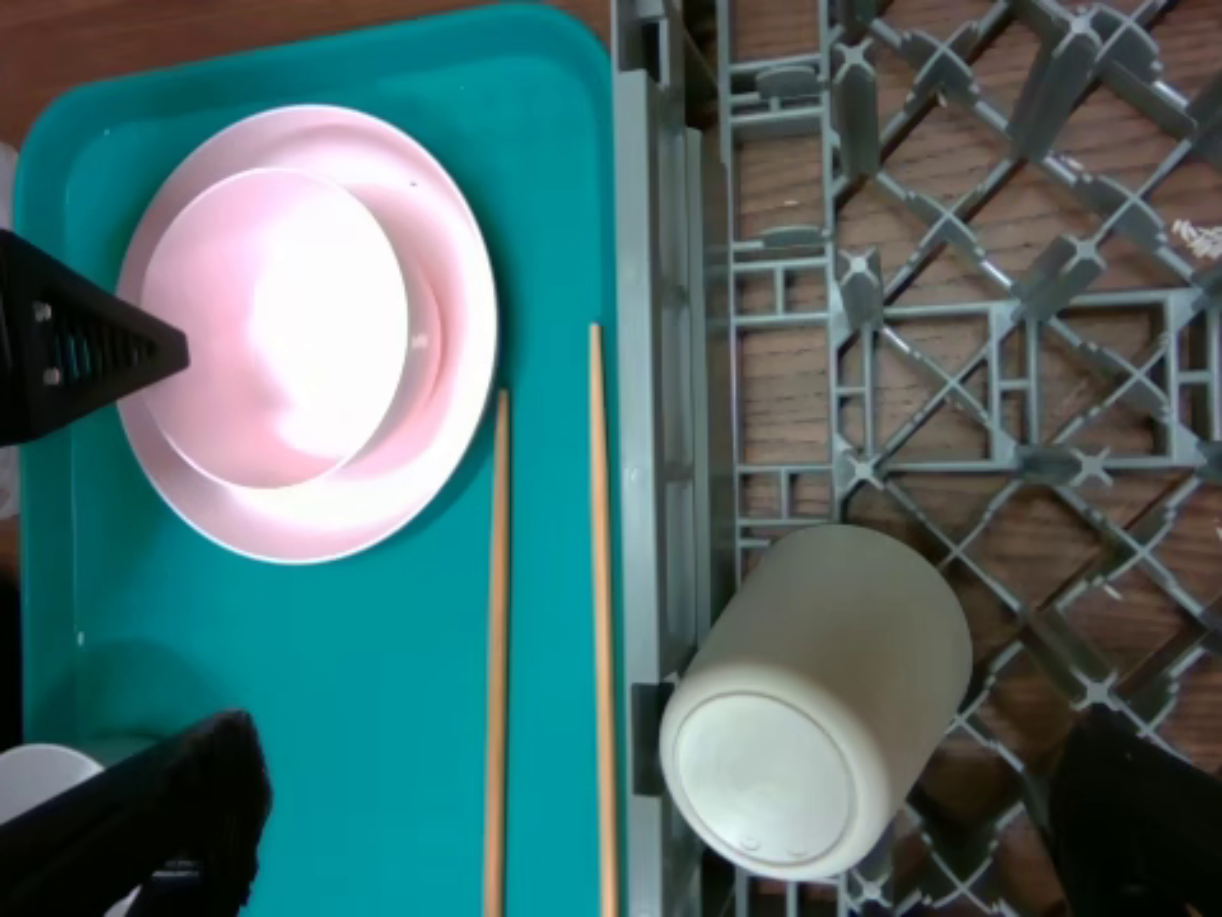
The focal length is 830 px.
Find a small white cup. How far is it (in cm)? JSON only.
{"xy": [815, 701], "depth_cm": 18.1}
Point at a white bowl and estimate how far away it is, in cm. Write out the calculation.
Position in the image: (296, 322)
Edges: (252, 488), (290, 172)
Size in pixels = √((290 − 252)² + (488 − 172)²) = 318 px
Actual size ≈ 12.2 cm
Distance from the camera = focal length × actual size / size in pixels = 830 × 12.2 / 318 = 31.8 cm
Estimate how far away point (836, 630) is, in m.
0.201
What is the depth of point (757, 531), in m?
0.292
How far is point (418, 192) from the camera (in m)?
0.313
